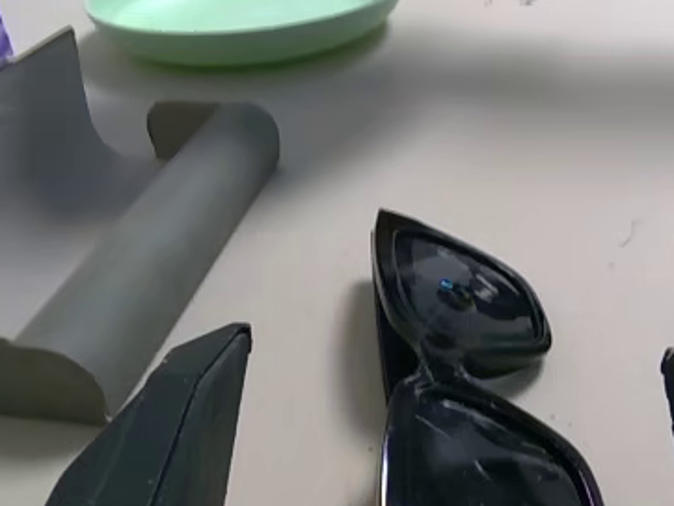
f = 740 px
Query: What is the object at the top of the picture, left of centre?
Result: A light green plate or shallow bowl
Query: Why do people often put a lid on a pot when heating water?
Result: A lid keeps heat and steam in, so the water boils sooner.
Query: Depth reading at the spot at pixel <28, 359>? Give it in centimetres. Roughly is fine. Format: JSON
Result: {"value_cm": 18}
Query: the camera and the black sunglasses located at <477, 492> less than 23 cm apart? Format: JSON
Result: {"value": true}
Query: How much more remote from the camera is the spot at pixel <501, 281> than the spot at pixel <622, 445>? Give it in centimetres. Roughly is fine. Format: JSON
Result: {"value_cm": 5}
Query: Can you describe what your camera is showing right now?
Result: I see a pale tabletop with a folded pair of black sunglasses, a grey curved holder-like object and part of a light green dish, with dark gripper fingers at the edges.
